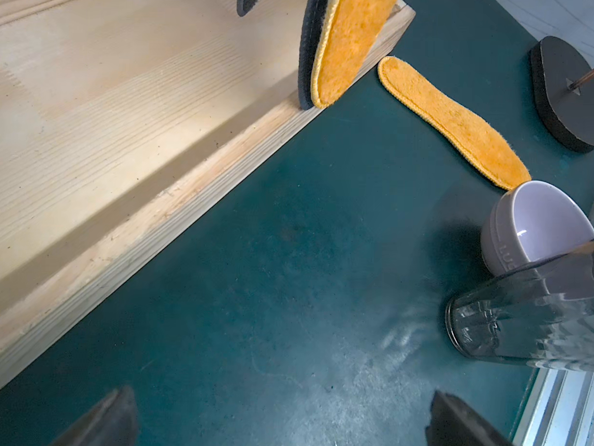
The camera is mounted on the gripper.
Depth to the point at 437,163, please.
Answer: 38.9 centimeters.
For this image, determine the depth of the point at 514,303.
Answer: 25.0 centimeters.
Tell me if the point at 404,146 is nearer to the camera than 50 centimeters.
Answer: Yes.
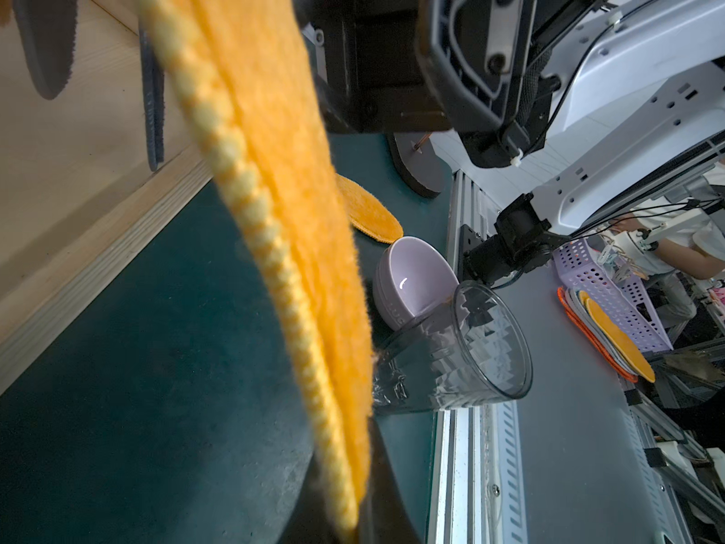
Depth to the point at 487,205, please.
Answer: 72.5 centimeters.
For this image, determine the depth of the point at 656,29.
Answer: 22.6 centimeters.
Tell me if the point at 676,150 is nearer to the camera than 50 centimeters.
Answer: Yes.
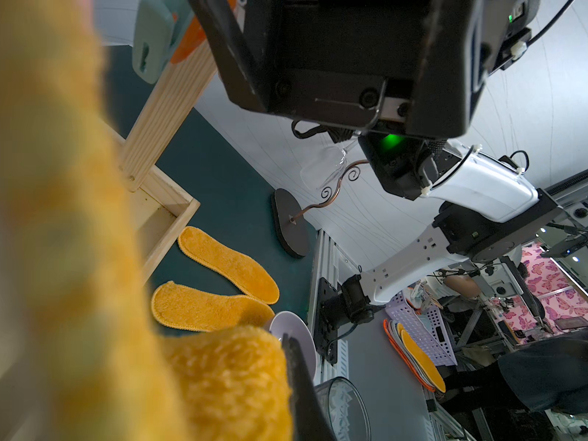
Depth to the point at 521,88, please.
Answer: 57.8 centimeters.
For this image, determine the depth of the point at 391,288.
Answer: 51.3 centimeters.
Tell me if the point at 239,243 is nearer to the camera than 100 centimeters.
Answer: Yes.
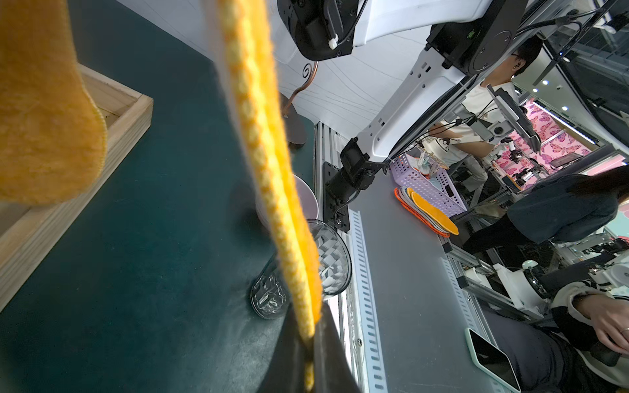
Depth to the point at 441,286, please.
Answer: 61.5 centimeters.
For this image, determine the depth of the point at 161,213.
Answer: 30.4 centimeters.
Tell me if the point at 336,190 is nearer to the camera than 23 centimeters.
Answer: No.
